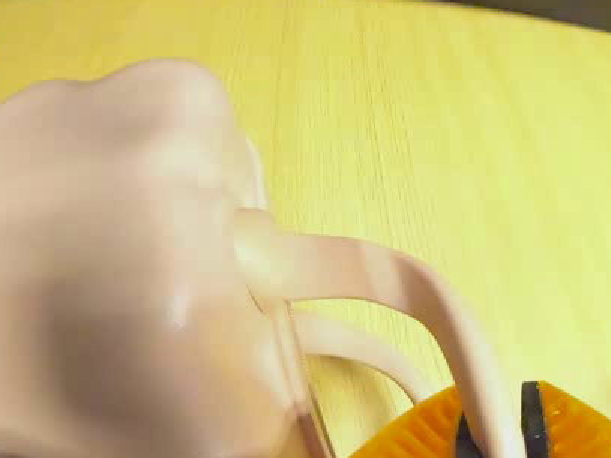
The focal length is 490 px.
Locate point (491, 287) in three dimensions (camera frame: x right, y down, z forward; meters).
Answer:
(0.141, 0.053, 0.356)

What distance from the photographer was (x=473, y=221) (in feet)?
1.25

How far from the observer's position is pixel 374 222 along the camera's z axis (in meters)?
0.38

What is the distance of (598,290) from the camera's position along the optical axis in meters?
0.36

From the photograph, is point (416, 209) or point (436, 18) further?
point (436, 18)

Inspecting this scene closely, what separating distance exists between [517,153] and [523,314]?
6.91 inches

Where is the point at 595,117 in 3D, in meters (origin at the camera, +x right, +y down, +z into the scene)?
(0.309, -0.138, 0.447)

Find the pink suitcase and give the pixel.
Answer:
(59,329)

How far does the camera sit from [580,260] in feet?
1.21

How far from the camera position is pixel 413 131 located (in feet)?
1.37

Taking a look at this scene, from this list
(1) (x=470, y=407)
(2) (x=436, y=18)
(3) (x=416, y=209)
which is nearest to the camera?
(1) (x=470, y=407)

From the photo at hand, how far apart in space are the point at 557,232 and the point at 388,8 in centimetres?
33.6

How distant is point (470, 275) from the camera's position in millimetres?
360

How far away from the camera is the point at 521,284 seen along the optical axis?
35.8cm

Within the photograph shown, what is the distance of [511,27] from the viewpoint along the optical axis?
49.8cm

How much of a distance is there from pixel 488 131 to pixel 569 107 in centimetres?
11.7

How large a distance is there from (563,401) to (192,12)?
1.647 feet

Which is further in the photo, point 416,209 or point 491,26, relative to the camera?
point 491,26
